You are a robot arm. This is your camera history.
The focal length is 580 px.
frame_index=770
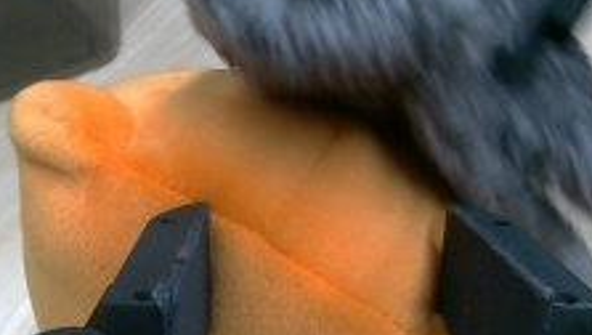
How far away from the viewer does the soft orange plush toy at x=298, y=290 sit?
8.9cm
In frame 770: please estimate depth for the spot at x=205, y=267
9.1cm
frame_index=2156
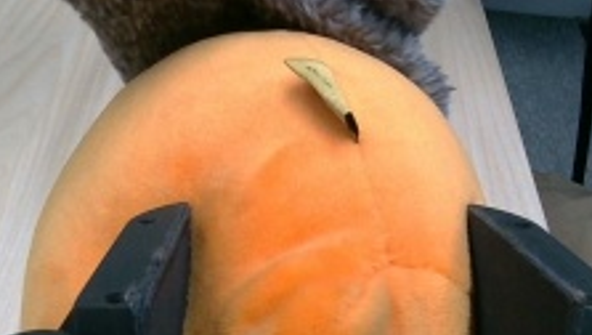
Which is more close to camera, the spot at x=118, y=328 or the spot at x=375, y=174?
The spot at x=118, y=328
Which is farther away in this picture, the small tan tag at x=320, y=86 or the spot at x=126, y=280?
The small tan tag at x=320, y=86
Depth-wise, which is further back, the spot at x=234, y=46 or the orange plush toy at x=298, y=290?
The spot at x=234, y=46
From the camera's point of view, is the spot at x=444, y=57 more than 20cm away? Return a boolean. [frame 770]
False
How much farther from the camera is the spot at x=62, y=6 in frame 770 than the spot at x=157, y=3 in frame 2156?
15.8cm
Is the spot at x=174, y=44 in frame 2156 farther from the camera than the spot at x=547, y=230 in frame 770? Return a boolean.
True
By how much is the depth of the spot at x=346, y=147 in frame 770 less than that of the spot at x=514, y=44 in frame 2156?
132.7cm
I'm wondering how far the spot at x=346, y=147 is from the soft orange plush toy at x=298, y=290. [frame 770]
2.7cm
